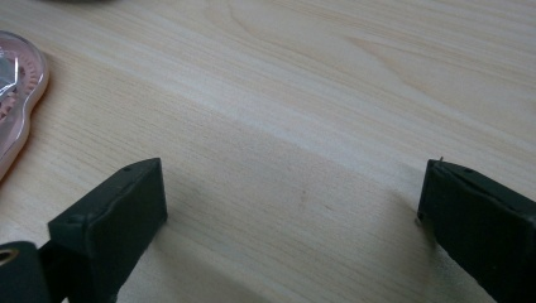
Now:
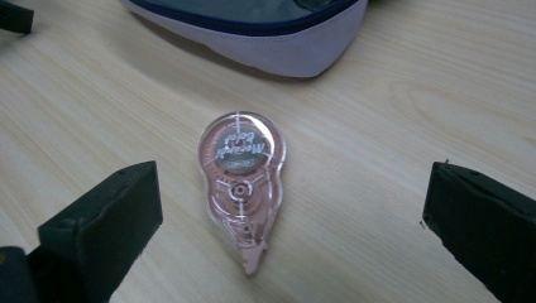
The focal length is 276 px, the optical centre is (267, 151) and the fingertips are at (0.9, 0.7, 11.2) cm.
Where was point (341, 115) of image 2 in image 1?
[140, 33]
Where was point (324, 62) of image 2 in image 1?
out of view
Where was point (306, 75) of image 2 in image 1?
out of view
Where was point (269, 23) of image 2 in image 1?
out of view
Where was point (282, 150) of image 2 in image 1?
[37, 78]
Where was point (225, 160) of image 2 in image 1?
out of view
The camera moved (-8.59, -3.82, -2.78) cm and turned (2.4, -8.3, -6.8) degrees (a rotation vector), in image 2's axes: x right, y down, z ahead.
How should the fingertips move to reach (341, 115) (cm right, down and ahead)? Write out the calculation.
In image 1: (140, 33)
Lens distortion: small
Corrected for the turn = (140, 33) rotated by (-2.4, 8.3, 6.8) degrees = (200, 41)
Shift in x = 200 - 341 = -141 px
Pixels from centre = 200 - 267 = -67 px
Depth = (focal length * move right - pixels from centre * move ahead) / shift = (276 * (-8.59) - (-67) * (-2.78)) / (-141) = (-2370.84 - 186.26) / (-141) = -2557.1 / (-141) = 18.1 cm
Right of the camera = (x - centre x) * depth / focal length = (341 - 267) * 18.1 / 276 = 4.9 cm
Down from the camera = (y - centre y) * depth / focal length = (115 - 151) * 18.1 / 276 = -2.4 cm
From the fingertips = (right, down, depth) - fingertips = (4.9, -2.4, 18.1) - (0.9, 0.7, 11.2) = (4.0, -3.1, 6.9) cm
Would closing now pinch that exact spot? no
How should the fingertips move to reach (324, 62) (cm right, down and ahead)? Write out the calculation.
In image 1: out of view, so can't triangulate
Depth ≈ 18.4 cm
Right of the camera = (x - centre x) * depth / focal length = (324 - 267) * 18.4 / 276 = 3.8 cm
Down from the camera = (y - centre y) * depth / focal length = (62 - 151) * 18.4 / 276 = -5.9 cm
From the fingertips = (right, down, depth) - fingertips = (3.8, -5.9, 18.4) - (0.9, 0.7, 11.2) = (2.9, -6.6, 7.2) cm
Would closing now pinch that exact spot? no
